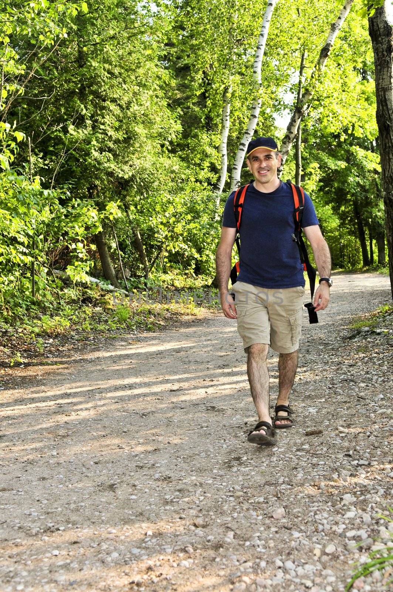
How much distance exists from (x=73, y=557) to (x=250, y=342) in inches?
87.0

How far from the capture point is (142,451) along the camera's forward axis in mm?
4414

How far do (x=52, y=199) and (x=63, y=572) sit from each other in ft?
27.3

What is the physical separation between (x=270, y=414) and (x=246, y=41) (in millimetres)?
17086

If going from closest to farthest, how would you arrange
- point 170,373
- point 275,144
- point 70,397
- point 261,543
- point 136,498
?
1. point 261,543
2. point 136,498
3. point 275,144
4. point 70,397
5. point 170,373

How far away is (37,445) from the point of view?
4676 mm

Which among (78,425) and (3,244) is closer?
(78,425)

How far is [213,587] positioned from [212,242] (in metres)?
14.4

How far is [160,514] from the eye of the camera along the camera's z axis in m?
3.25

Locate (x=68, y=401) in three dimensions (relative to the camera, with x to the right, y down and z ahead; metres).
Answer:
(-1.49, 1.23, 6.09)

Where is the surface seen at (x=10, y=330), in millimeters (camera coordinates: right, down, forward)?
(-3215, 592, 9062)

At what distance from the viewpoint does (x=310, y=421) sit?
15.7 ft

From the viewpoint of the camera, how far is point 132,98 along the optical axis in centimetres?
1395

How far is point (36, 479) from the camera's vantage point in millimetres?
3902

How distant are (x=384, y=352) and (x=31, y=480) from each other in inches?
195

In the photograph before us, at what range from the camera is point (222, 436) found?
464 cm

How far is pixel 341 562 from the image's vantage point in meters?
2.58

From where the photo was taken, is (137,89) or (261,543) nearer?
(261,543)

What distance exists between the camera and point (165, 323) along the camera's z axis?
12203mm

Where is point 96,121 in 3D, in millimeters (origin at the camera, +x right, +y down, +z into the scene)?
(-2563, -4450, 13383)

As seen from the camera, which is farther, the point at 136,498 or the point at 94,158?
the point at 94,158

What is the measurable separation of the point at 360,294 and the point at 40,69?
36.6ft

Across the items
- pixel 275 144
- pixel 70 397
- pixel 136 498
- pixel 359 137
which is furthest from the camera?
pixel 359 137
